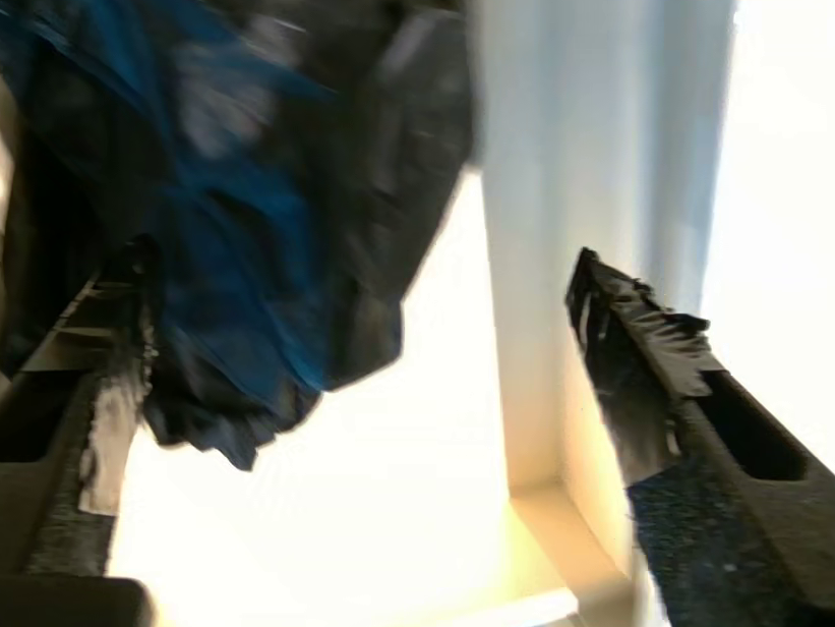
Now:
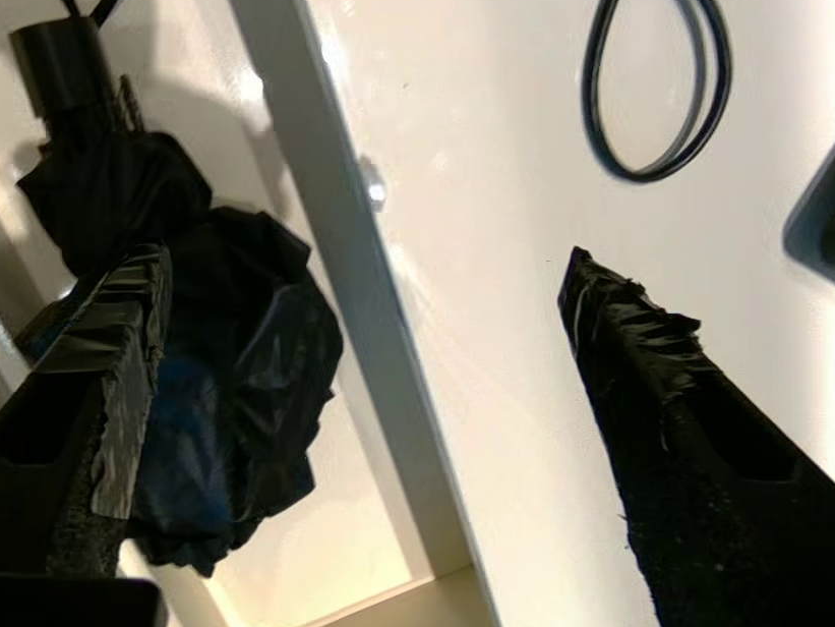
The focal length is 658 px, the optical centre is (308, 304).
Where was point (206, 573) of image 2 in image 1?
[245, 464]
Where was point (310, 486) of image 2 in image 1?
[398, 348]
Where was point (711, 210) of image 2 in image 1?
out of view
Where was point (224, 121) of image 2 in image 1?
out of view
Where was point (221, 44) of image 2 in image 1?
out of view
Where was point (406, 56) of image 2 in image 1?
out of view
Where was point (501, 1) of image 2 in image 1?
out of view
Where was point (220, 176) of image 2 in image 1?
out of view
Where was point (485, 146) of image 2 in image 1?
out of view
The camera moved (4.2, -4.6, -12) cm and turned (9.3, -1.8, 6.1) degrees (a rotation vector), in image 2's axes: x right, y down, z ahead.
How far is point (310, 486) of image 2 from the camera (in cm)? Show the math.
Match in image 1: (398, 348)
Lens distortion: small
Corrected for the turn = (398, 348) rotated by (-9.3, 1.8, -6.1) degrees = (432, 446)
Parallax in x = 432 - 310 = 122 px
Pixels from centre = 432 - 308 = 124 px
Depth = (focal length * move right - pixels from centre * move ahead) / parallax = (658 * 4.2 - 124 * (-12)) / 122 = (2763.6 - (-1488)) / 122 = 4251.6 / 122 = 34.8 cm
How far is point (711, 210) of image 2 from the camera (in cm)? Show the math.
Match in image 1: out of view, so can't triangulate
Depth by eye ≈ 26.0 cm
